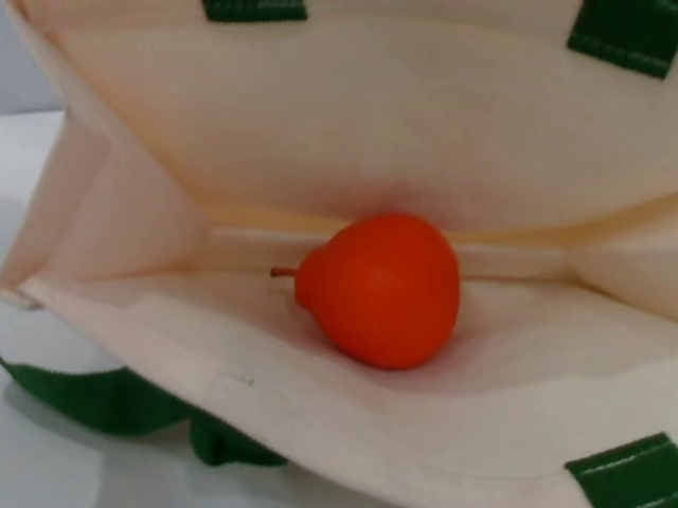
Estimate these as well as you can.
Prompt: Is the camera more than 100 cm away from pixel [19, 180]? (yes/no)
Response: No

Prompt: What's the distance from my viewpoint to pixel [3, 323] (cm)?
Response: 38.3 cm

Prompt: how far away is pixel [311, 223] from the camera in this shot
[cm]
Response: 33.5 cm

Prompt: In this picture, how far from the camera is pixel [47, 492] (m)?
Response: 0.281 m

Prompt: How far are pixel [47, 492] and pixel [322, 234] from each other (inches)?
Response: 6.8 in

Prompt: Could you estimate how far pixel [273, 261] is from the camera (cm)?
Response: 34.3 cm

